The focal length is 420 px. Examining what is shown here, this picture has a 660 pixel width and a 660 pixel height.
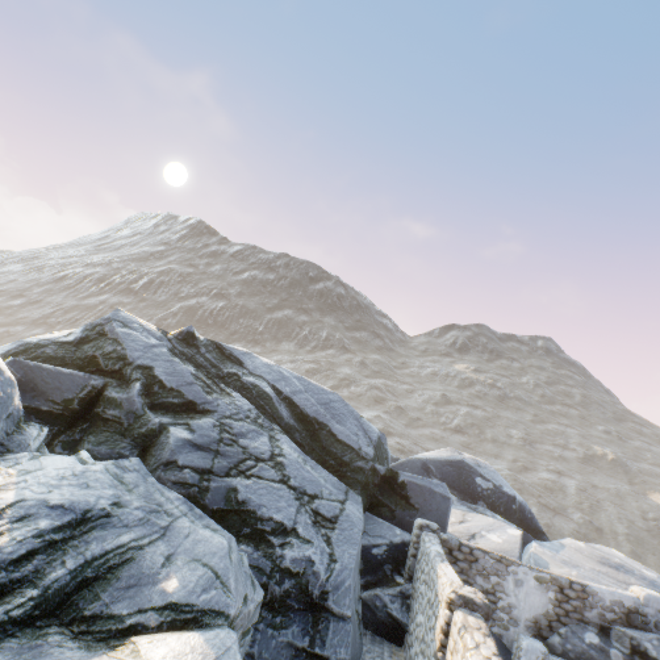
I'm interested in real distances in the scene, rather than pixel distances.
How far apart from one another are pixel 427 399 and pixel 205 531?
6613 centimetres

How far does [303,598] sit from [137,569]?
4.77 meters

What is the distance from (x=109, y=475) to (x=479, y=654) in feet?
22.7

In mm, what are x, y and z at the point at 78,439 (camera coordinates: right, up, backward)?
(-7572, -3318, -12133)

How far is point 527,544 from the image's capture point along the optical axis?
62.1ft

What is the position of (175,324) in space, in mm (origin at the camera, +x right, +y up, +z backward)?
(-29638, 919, -77906)

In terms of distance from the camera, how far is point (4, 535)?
5.64 metres

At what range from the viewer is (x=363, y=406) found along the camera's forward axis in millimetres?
59717

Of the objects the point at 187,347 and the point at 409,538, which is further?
the point at 187,347

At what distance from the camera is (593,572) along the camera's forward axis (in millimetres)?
17367

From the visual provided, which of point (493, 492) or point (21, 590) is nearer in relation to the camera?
point (21, 590)

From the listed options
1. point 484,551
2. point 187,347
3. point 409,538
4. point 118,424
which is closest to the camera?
point 118,424

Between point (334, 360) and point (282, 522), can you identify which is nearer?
point (282, 522)

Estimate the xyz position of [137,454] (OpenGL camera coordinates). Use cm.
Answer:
(-529, -342, -1119)

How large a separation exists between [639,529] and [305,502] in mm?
47112

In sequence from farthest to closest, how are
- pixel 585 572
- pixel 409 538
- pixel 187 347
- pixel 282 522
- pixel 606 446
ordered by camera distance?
pixel 606 446, pixel 585 572, pixel 187 347, pixel 409 538, pixel 282 522

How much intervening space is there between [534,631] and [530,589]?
3.53 feet

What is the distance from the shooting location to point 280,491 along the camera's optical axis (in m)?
11.3

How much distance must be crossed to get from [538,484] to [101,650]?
173 feet

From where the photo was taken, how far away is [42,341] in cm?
1492

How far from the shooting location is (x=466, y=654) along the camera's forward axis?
6375mm

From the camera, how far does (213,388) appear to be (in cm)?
1402

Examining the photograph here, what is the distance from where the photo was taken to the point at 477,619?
285 inches
